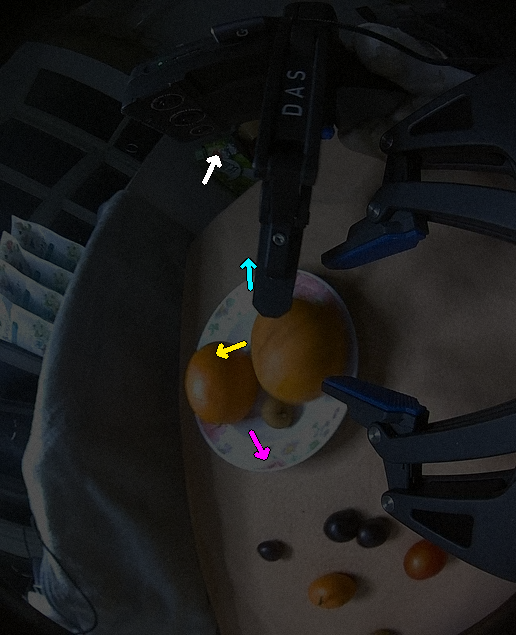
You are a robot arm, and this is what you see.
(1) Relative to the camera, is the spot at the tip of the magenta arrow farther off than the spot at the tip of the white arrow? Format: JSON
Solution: {"answer": false}
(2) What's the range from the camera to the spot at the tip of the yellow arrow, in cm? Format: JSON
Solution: {"answer_cm": 20.3}
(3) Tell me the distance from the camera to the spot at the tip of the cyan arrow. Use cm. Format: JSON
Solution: {"answer_cm": 30.8}
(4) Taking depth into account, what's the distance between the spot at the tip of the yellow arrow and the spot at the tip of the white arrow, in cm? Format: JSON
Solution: {"answer_cm": 67.6}
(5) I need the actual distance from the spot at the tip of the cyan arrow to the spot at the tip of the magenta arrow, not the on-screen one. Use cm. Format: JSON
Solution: {"answer_cm": 23.2}
